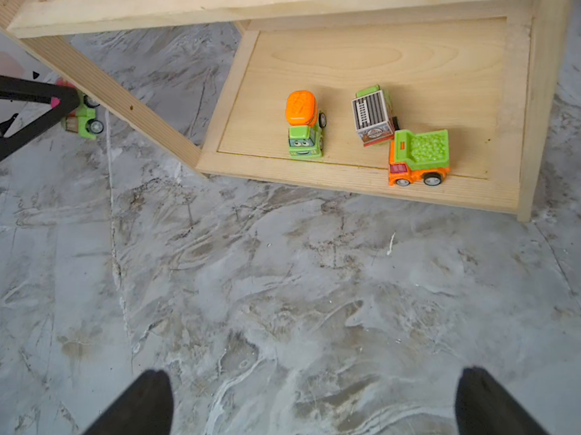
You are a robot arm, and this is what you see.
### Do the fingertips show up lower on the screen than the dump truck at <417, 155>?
yes

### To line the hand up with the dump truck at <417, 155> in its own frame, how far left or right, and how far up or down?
0.071 m right and 0.039 m down

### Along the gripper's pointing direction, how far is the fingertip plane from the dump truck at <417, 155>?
about 0.197 m

